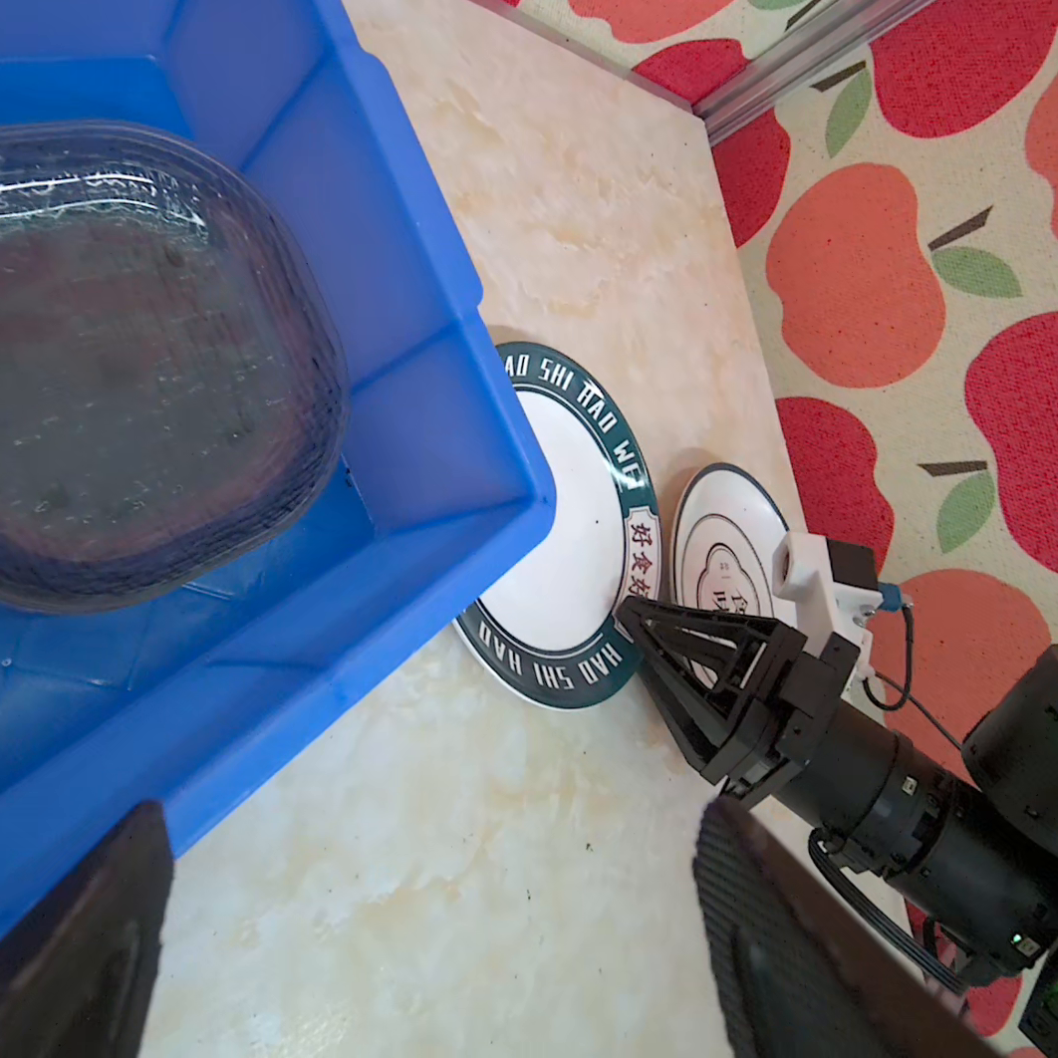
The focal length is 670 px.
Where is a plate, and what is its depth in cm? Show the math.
Location: (542, 632)
Endpoints: (544, 704), (592, 377)
Apparent size = sqrt((592 - 544)**2 + (704 - 377)**2) = 331 px
Physical size ~ 17.9 cm
Depth = focal length * physical size / apparent size = 670 * 17.9 / 331 = 36.2 cm
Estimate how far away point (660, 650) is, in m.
0.35
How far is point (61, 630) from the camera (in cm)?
21.8
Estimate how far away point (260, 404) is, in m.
0.24
